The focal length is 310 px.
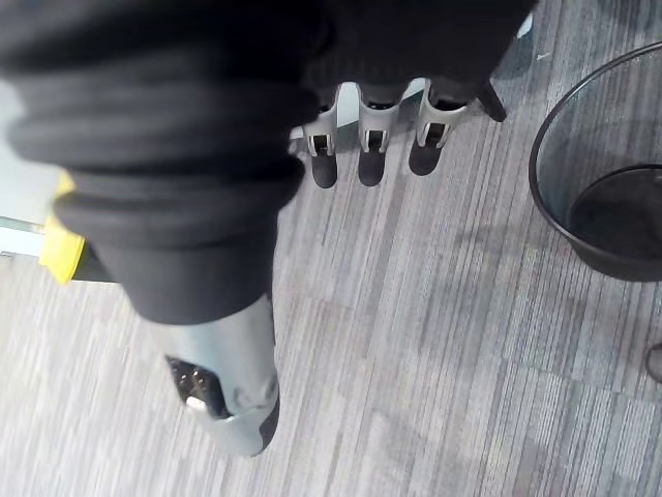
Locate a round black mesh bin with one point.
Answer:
(579, 144)

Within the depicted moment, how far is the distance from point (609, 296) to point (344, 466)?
598mm

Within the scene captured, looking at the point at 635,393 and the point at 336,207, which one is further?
the point at 336,207

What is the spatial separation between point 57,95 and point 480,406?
662mm

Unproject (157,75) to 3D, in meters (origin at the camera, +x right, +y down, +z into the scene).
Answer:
(-0.020, -0.023, 0.039)

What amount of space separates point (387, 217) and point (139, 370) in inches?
52.81

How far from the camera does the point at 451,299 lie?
2.039 feet

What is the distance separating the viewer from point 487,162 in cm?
63.5

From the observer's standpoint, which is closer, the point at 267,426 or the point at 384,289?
the point at 267,426

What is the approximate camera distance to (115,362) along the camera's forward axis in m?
1.62

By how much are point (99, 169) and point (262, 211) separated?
0.95 inches

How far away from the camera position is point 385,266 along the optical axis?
73.4cm

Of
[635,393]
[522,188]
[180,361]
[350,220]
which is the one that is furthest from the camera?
[350,220]

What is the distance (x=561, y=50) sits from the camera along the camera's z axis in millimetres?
587

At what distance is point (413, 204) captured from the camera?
0.72m

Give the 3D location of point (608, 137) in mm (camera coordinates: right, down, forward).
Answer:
(483, -209, 517)

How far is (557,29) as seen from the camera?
1.963ft

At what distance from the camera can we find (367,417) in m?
0.68
